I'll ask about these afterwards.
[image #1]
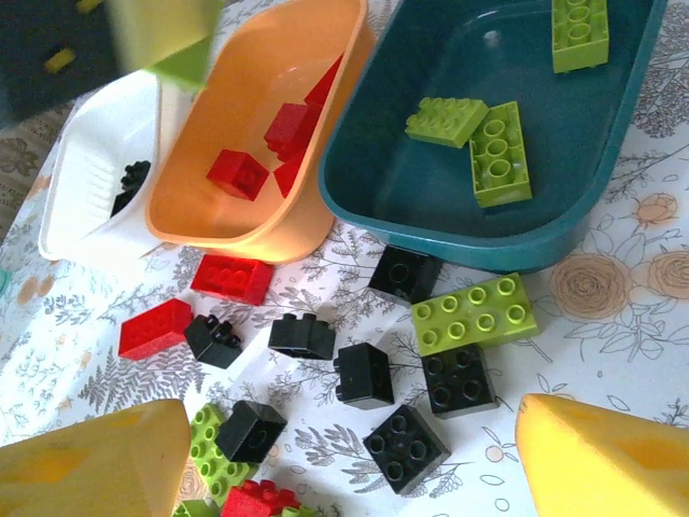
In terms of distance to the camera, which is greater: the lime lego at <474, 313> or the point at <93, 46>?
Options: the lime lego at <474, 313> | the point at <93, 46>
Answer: the lime lego at <474, 313>
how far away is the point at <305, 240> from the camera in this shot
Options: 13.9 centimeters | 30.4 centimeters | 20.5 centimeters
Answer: 30.4 centimeters
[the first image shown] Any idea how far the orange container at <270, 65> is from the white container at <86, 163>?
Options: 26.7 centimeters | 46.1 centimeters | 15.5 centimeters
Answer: 26.7 centimeters
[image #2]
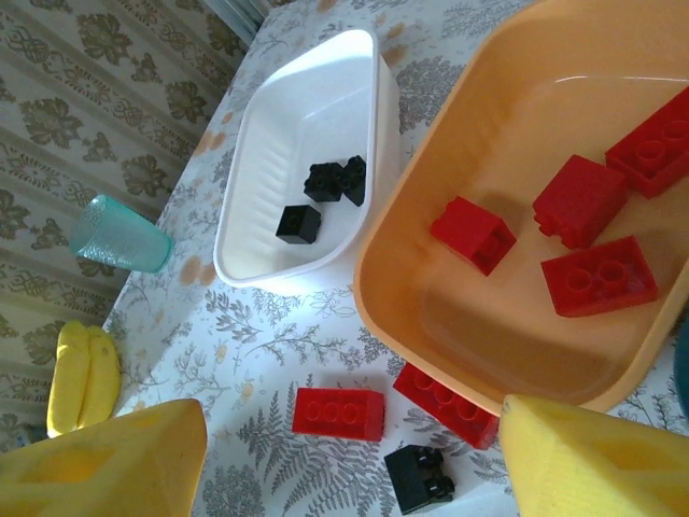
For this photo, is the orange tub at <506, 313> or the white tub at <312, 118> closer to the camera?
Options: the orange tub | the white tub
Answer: the orange tub
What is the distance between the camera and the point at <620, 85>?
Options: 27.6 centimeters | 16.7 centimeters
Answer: 27.6 centimeters
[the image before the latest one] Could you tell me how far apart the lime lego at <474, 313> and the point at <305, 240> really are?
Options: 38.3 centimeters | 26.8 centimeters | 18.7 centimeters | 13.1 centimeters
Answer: 13.1 centimeters
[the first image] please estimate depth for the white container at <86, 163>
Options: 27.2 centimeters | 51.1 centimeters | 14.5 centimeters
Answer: 51.1 centimeters
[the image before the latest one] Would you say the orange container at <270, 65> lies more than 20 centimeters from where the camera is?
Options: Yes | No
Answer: Yes
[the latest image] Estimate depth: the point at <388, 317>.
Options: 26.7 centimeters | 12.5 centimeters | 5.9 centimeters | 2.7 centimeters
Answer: 26.7 centimeters
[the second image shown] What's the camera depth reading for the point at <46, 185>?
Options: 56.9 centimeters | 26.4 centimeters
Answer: 56.9 centimeters
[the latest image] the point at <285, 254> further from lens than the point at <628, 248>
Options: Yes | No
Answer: Yes
